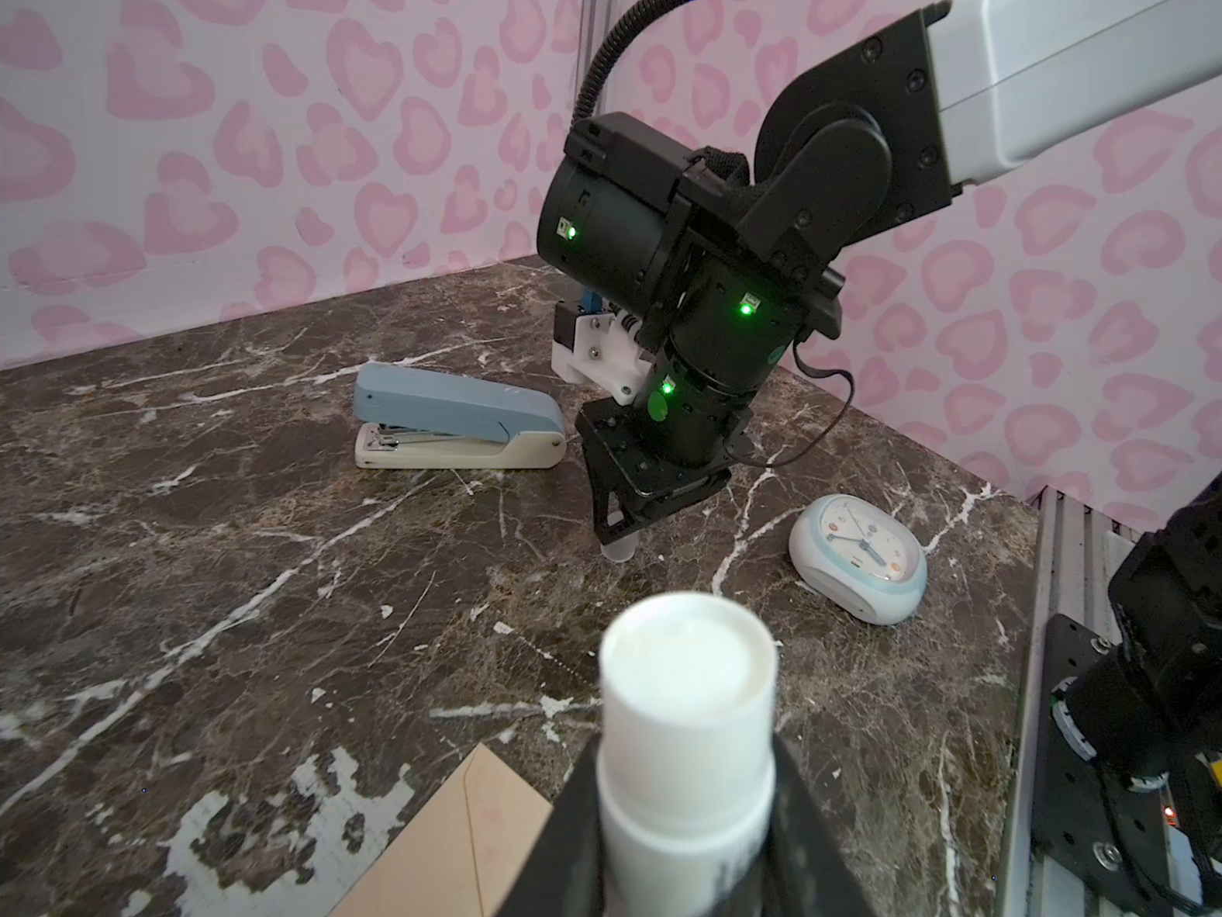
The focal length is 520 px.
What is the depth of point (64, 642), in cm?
26.1
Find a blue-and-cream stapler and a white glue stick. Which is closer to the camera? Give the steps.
Blue-and-cream stapler: at (440, 420), depth ≈ 37.9 cm
White glue stick: at (688, 656), depth ≈ 6.6 cm
Depths: 6.6 < 37.9
Closer: white glue stick
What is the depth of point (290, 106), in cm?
47.1
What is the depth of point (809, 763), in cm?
30.4
